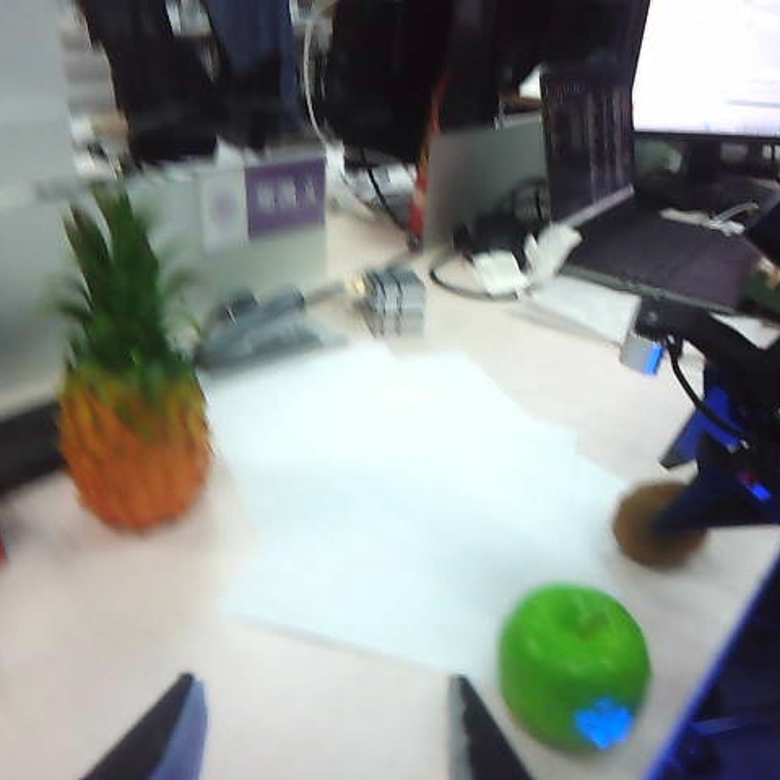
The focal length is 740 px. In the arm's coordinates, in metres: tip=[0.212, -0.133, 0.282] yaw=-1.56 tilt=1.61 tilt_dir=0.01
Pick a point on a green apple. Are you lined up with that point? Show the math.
Green apple: pixel (571, 654)
Going straight down, the gripper lands: below the picture
Offset right in the picture ≈ 0.093 m
Offset up in the picture ≈ 0.202 m
Picture right, in the arm's axes = (cos(yaw), sin(yaw)) = (cos(-1.56), sin(-1.56)) = (0.011, -1.000)
Picture up, in the arm's axes = (-sin(yaw), cos(yaw)) = (1.000, 0.011)
Move = offset right × picture right + offset up × picture up = 0.093 × (0.011, -1.000) + 0.202 × (1.000, 0.011) = (0.203, -0.091) m
New position = tip + move = (0.212, -0.133) + (0.203, -0.091) = (0.415, -0.224) m
Distance to move = √(0.203² + (-0.091)²) = 0.222 m
Lined up (within 0.02 m)? 0.222 ≥ 0.02, so no
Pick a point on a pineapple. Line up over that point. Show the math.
Pineapple: pixel (134, 429)
Going straight down, the gripper lands: below the picture
Offset right in the picture ≈ -0.165 m
Offset up in the picture ≈ 0.348 m
Picture right, in the arm's axes = (cos(yaw), sin(yaw)) = (cos(-1.56), sin(-1.56)) = (0.011, -1.000)
Picture up, in the arm's axes = (-sin(yaw), cos(yaw)) = (1.000, 0.011)
Move = offset right × picture right + offset up × picture up = -0.165 × (0.011, -1.000) + 0.348 × (1.000, 0.011) = (0.346, 0.169) m
New position = tip + move = (0.212, -0.133) + (0.346, 0.169) = (0.558, 0.036) m
Distance to move = √(0.346² + 0.169²) = 0.385 m
Lined up before moving (within 0.02 m)? 0.385 ≥ 0.02, so no
